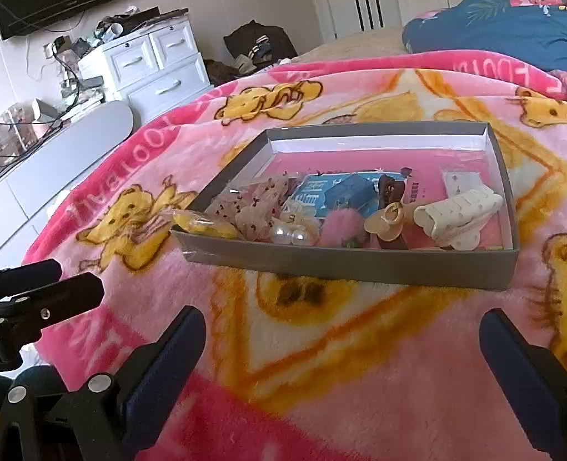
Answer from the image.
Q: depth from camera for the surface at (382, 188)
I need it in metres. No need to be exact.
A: 0.31 m.
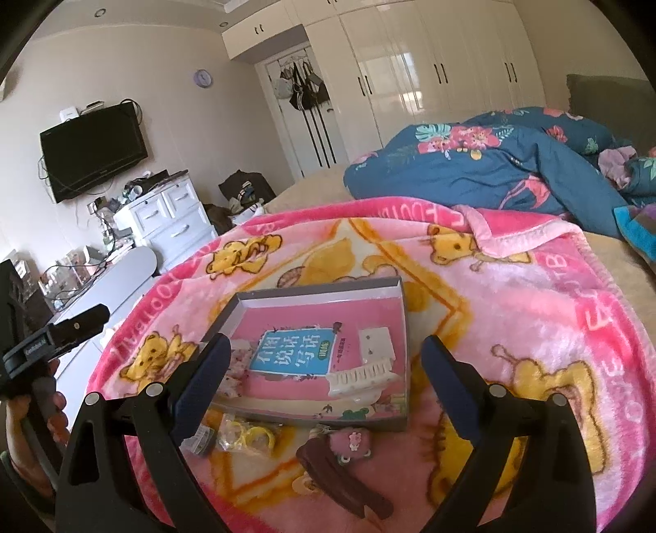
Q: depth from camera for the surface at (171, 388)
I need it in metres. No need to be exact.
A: 0.07 m.
